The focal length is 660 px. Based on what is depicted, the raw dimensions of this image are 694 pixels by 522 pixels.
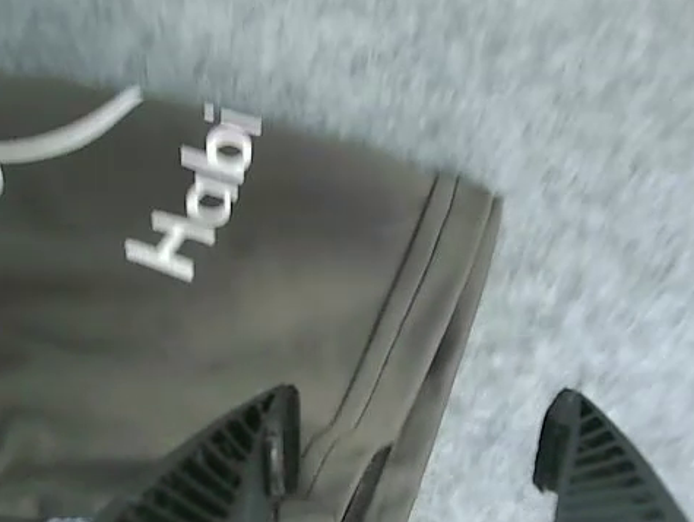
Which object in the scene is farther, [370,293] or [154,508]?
[370,293]

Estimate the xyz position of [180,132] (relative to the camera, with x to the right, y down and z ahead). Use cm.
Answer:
(-5.1, -4.0, 20.9)

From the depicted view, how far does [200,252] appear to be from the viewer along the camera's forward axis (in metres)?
0.204

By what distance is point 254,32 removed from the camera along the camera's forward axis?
214 mm

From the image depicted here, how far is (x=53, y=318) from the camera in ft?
0.662

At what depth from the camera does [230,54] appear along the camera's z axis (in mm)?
214

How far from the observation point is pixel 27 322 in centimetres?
20.2

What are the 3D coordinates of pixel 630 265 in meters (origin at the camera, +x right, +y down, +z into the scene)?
(0.090, 0.001, 0.204)

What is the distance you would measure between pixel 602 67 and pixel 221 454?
0.565 feet

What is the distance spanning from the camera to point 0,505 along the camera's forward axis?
0.196 meters

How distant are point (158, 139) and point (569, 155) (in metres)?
0.128

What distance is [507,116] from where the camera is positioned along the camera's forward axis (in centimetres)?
21.0

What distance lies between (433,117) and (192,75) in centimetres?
7.7

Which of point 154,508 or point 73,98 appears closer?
point 154,508

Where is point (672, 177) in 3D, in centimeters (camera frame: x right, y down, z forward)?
(10.3, -2.6, 20.6)

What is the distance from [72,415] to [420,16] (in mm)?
163

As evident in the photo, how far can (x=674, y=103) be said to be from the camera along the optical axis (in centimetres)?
20.8

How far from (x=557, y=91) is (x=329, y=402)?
12.2cm

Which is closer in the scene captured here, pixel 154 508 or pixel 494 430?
pixel 154 508

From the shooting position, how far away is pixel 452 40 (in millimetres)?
212

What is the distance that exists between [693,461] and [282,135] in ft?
0.537
